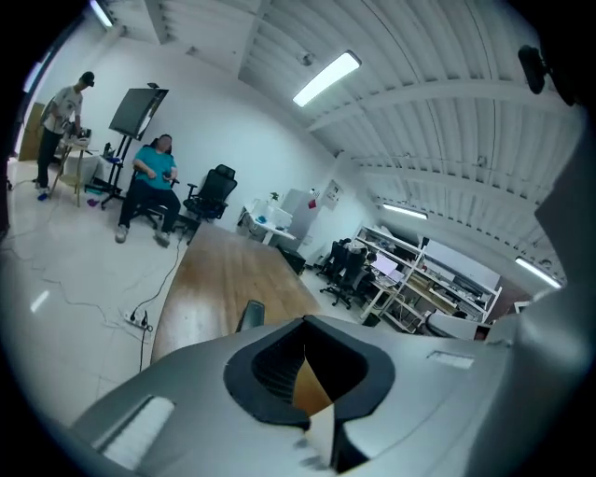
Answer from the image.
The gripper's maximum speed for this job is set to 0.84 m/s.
**So how far away from us is the point at 248,315 in this picture? Answer in m. Tell me briefly.**
The point at 248,315 sits about 0.26 m away.

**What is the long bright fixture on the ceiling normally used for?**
Lighting the room

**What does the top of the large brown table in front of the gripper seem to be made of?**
It seems to be made of wood.

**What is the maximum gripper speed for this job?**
0.84 m/s

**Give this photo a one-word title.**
Workshop

